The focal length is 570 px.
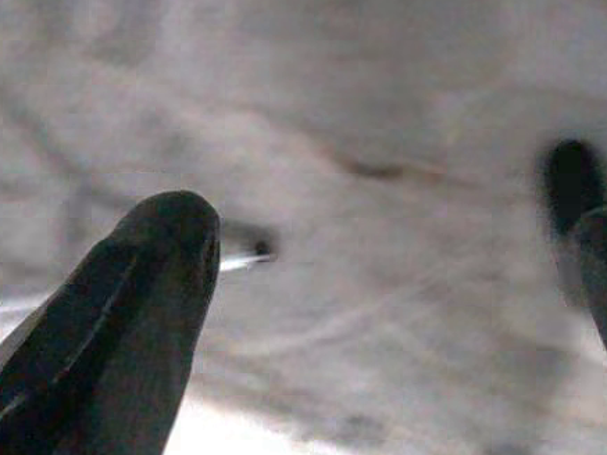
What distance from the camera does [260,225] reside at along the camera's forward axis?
2.347ft

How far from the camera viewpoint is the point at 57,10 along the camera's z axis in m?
0.838

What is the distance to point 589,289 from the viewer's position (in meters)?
0.092

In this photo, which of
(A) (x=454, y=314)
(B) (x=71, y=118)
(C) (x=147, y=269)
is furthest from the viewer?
(B) (x=71, y=118)

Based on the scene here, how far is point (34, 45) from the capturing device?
0.858 meters

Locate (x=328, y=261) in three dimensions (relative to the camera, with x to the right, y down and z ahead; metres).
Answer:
(0.031, 0.040, 0.681)

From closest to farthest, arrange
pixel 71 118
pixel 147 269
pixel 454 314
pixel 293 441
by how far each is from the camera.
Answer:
pixel 147 269, pixel 454 314, pixel 293 441, pixel 71 118

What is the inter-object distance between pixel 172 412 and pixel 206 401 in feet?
2.411

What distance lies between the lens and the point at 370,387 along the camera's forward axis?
2.263 feet

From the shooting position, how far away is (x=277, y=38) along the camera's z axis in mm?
746

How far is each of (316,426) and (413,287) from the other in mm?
227

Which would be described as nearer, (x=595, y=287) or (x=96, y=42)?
(x=595, y=287)

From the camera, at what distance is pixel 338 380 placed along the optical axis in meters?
0.704

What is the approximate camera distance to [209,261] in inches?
3.90

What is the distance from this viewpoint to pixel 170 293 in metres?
0.078

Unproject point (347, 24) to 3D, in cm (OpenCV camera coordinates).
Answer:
(5.8, -26.4, 71.5)

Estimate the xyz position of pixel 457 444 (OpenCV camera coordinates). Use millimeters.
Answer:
(183, 257, 663)

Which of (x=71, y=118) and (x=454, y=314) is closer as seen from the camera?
(x=454, y=314)

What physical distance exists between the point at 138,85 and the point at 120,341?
0.800 m

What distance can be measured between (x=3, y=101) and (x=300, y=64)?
1.557ft

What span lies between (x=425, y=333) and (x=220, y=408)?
11.98 inches

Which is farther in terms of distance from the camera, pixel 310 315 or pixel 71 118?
pixel 71 118

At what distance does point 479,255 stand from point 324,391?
262mm
